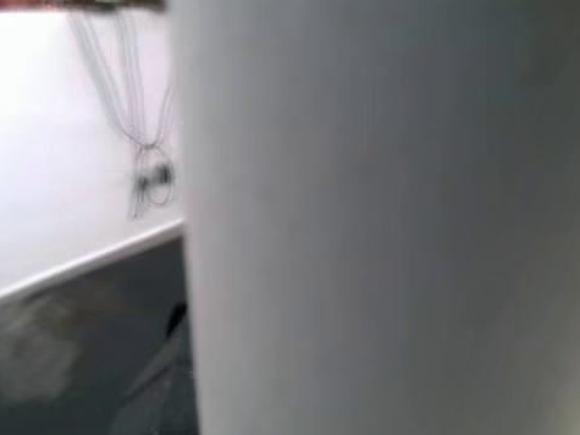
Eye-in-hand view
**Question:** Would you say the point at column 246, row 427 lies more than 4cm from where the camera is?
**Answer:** Yes.

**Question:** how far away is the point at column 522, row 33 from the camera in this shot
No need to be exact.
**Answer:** 4cm.

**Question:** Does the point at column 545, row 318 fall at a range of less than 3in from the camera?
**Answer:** Yes.

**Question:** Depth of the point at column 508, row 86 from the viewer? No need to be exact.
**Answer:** 4cm.

